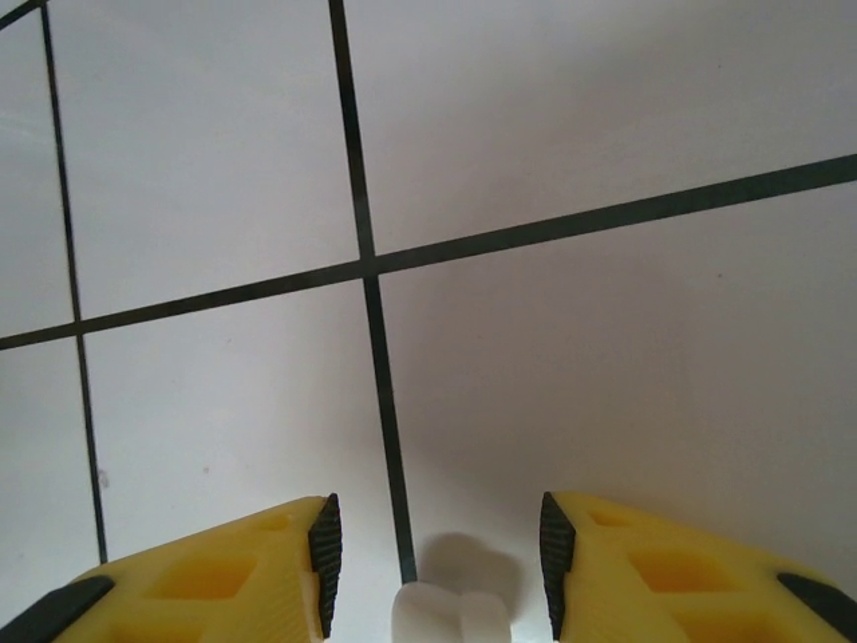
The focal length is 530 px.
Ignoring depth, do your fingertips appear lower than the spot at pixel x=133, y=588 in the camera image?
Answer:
Nope
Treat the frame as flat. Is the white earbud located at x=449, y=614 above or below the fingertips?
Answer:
Below
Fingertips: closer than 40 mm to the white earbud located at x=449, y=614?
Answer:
Yep
